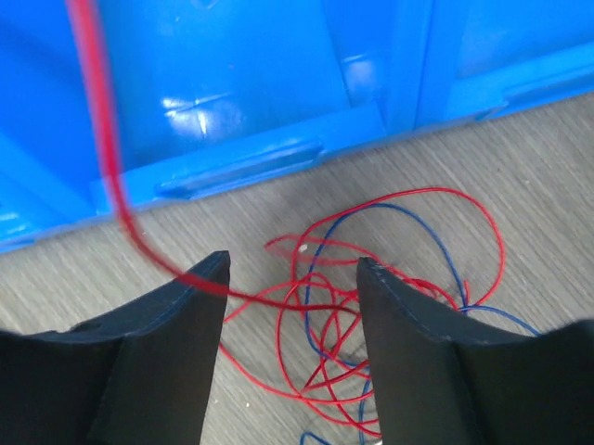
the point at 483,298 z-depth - 21 centimetres.
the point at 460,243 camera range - 21 centimetres.
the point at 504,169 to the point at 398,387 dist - 16 centimetres.
